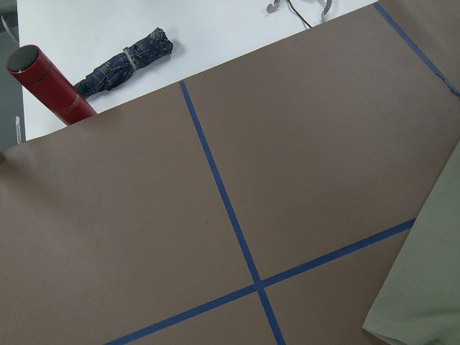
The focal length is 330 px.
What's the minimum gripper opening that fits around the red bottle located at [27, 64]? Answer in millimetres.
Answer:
Side to side, the width of the red bottle located at [27, 64] is about 60 millimetres.
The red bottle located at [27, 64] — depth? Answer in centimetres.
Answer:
In camera coordinates, the red bottle located at [27, 64] has a depth of 54.8 centimetres.
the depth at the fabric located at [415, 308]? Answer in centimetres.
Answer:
In this image, the depth of the fabric located at [415, 308] is roughly 41.6 centimetres.
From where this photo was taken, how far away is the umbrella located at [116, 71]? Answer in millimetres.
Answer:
The range from the camera to the umbrella located at [116, 71] is 766 millimetres.
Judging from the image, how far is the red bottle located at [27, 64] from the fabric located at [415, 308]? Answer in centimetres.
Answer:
Measured in 3D, the distance from the red bottle located at [27, 64] to the fabric located at [415, 308] is 67.7 centimetres.
